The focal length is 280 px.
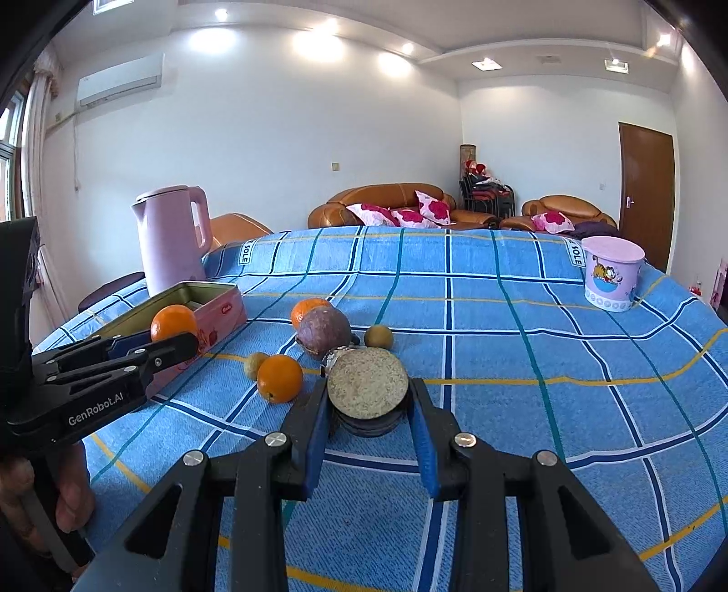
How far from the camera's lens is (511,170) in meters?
3.421

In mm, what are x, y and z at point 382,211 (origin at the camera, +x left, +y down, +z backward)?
(-140, -928, -2426)

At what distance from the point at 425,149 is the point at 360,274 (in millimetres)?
3753

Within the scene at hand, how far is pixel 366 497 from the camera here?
0.129m

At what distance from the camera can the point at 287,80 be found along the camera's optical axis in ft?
6.350

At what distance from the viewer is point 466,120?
11.804ft

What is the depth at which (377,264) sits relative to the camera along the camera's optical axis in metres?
0.446

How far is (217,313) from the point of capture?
0.941 ft

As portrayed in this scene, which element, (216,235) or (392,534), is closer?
(392,534)

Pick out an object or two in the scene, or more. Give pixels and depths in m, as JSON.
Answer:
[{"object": "cut-faced dark fruit", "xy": [367, 384], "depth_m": 0.106}]

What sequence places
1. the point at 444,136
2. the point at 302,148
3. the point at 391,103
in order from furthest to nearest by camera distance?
1. the point at 444,136
2. the point at 391,103
3. the point at 302,148

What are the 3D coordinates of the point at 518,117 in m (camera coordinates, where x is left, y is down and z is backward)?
(-2.276, -2.948, -2.961)

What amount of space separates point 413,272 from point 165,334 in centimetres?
35.1

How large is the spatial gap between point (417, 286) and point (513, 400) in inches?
9.33

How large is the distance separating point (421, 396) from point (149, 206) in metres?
0.561

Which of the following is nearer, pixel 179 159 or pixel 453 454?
pixel 453 454

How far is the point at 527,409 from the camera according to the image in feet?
0.555

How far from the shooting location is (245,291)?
438 millimetres
